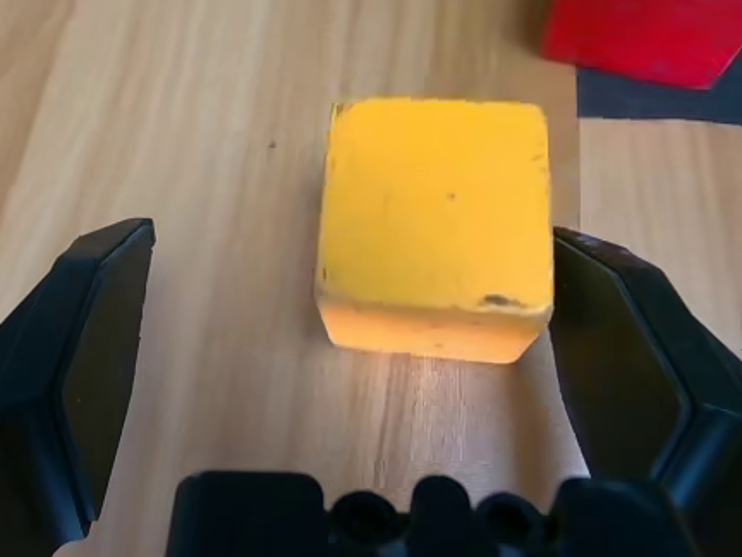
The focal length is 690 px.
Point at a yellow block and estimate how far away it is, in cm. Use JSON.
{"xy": [438, 222], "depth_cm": 11.6}
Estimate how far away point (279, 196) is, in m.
0.17
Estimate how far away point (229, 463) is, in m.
0.15
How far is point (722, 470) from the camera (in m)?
0.08
